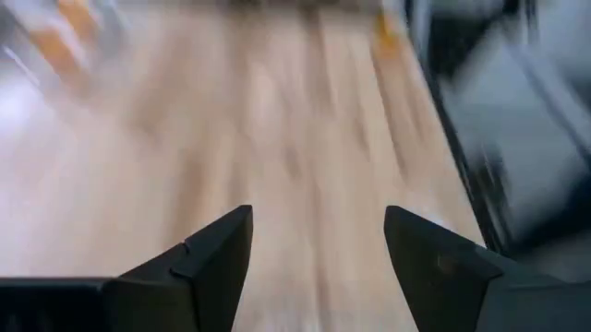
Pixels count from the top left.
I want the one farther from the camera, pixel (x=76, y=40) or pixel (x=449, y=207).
pixel (x=76, y=40)
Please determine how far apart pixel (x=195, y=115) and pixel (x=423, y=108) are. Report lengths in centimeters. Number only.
37.1
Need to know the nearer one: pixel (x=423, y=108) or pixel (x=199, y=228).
pixel (x=199, y=228)
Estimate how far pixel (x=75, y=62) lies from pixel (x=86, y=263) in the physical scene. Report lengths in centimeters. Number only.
33.1
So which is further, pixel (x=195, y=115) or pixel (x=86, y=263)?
pixel (x=195, y=115)
